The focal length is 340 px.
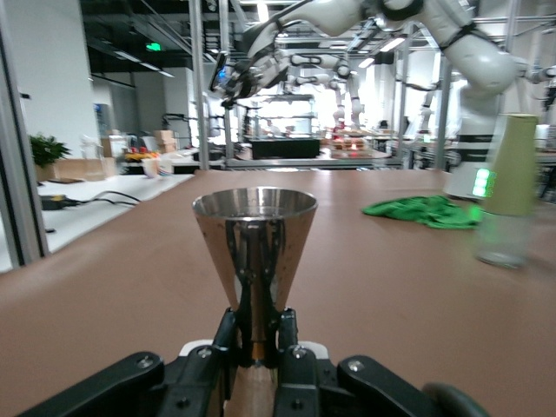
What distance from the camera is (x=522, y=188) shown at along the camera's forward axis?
1.630ft

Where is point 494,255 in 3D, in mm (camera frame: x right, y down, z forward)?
(344, 70, 537)

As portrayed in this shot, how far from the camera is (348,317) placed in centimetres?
40.0

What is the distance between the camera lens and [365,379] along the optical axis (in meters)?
0.10

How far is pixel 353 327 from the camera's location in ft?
1.25

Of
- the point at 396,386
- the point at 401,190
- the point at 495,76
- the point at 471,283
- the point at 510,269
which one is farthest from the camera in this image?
the point at 401,190

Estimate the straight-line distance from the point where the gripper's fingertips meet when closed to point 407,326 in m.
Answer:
0.27

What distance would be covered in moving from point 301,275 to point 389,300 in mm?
134

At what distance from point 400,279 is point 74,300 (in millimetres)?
455

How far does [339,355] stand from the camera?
33.3cm

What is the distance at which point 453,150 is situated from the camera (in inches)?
40.37

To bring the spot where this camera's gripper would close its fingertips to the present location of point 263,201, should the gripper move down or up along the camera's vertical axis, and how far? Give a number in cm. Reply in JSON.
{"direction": "up", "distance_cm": 6.7}

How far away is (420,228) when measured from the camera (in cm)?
73.9

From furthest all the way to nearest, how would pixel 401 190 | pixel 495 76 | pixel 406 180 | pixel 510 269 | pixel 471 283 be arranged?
pixel 406 180 > pixel 401 190 > pixel 495 76 > pixel 510 269 > pixel 471 283

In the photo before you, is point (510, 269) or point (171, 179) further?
point (171, 179)

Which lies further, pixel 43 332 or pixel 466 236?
pixel 466 236

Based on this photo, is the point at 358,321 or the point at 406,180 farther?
the point at 406,180

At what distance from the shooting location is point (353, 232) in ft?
2.34

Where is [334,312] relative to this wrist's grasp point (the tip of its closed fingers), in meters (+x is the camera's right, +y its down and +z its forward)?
(0.077, 0.060, 0.246)

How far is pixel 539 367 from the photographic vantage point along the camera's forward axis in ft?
1.02

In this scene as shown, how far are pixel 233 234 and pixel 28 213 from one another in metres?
0.56

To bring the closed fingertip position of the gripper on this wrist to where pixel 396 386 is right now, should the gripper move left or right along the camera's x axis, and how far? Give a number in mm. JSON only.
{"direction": "right", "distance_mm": 45}

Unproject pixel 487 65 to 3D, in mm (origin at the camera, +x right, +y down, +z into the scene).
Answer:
(528, -373, 849)

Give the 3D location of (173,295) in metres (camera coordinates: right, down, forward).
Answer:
(-0.145, 0.113, 0.454)

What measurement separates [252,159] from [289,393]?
2.26m

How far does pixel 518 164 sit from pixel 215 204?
52.1 centimetres

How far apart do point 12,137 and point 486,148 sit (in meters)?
1.07
